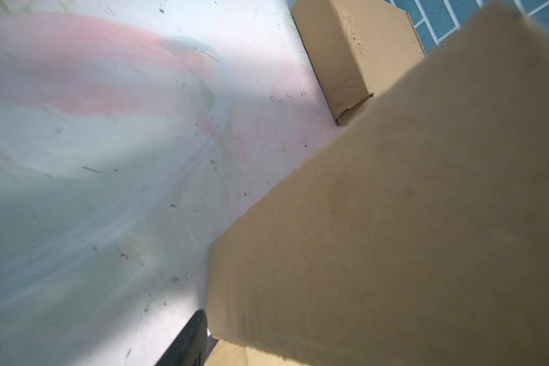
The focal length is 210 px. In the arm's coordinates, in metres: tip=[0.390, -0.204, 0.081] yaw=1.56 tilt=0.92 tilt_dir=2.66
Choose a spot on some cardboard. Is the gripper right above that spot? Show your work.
Cardboard: at (361, 40)
Going straight down, the gripper lands at: (211, 302)
Error right in the picture ~ 0.165 m
Error up in the picture ~ 0.291 m
Picture right, in the arm's axes = (cos(yaw), sin(yaw)) = (cos(1.56), sin(1.56)) = (0.011, 1.000)
Picture up, in the arm's axes = (-sin(yaw), cos(yaw)) = (-1.000, 0.011)
Move = error right * picture right + error up * picture up = 0.165 * (0.011, 1.000) + 0.291 * (-1.000, 0.011) = (-0.289, 0.168) m
Target = tip + move = (0.390, -0.204) + (-0.289, 0.168) = (0.101, -0.036) m
Distance to move = sqrt((-0.289)**2 + 0.168**2) = 0.334 m
Lined up (within 0.02 m)? 0.334 >= 0.02, so no
